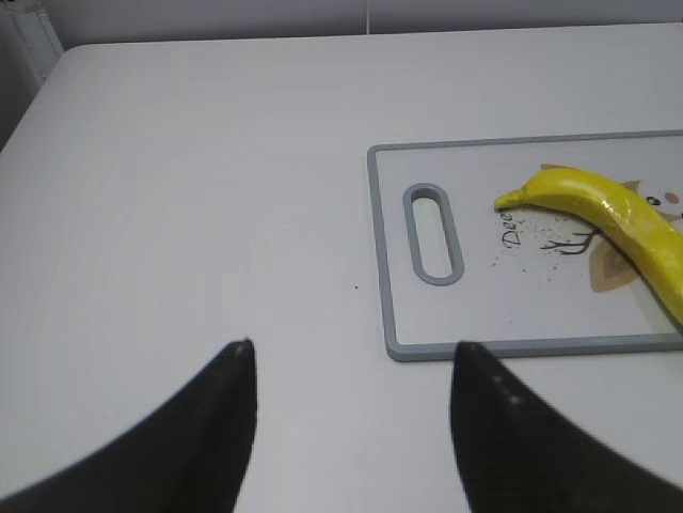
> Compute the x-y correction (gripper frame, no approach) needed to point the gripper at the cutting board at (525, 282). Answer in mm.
right 135 millimetres, down 98 millimetres
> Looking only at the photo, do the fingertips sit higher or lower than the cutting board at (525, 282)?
lower
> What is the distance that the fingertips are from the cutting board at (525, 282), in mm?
313 millimetres
